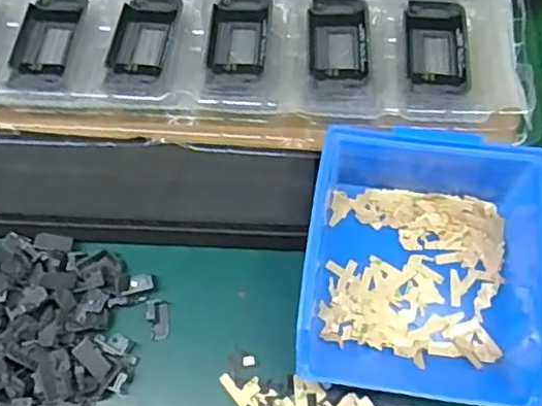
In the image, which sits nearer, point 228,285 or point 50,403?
point 50,403

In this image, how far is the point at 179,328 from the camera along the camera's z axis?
369mm

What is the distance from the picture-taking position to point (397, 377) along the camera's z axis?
0.336 metres

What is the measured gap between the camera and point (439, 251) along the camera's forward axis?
1.218 feet

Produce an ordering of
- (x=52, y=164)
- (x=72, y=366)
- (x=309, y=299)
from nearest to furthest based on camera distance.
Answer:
(x=309, y=299) < (x=72, y=366) < (x=52, y=164)

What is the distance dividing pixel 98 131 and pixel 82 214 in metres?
0.053

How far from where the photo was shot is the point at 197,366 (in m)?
0.360

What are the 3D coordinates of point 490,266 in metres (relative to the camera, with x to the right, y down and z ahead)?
(0.130, 0.037, 0.368)

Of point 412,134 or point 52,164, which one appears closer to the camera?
point 412,134

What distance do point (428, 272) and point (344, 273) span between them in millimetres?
49

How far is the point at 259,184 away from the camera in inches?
14.45

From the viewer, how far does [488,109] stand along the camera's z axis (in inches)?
13.65

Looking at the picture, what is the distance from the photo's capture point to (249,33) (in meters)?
0.389

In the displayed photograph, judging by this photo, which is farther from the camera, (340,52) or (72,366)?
(340,52)

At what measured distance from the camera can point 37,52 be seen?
0.390m

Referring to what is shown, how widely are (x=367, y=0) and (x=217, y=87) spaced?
11.2 centimetres

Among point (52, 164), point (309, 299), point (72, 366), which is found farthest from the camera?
point (52, 164)

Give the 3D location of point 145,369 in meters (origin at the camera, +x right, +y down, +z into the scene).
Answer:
(-0.071, 0.094, 0.363)

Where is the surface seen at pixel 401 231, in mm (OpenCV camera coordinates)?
(79, 17, 378)

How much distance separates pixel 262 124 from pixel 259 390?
5.92 inches

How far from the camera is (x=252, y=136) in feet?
1.214

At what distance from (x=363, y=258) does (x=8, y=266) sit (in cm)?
20.7

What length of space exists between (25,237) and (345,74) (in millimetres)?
215
